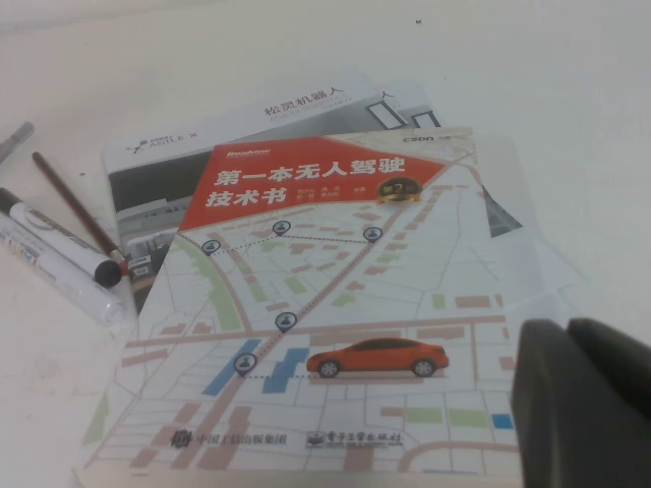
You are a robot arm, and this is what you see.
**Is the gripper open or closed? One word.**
Unclear

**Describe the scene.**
A book with a street-map cover and Chinese text lies on a white surface, on top of some printed sheets or brochures. Markers and a thin brown pencil-like stick are on the left. A blurry dark shape, possibly part of the gripper, is at the lower right.

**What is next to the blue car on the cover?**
The car on the cover is orange-red, not blue, and there are blue map blocks to its left.

**How much farther away does the spot at [185, 66] sit than the spot at [139, 170]? [inches]**
6.0

**What depth does the camera see the red-banded book @ [337, 305] at? [inches]**
12.0

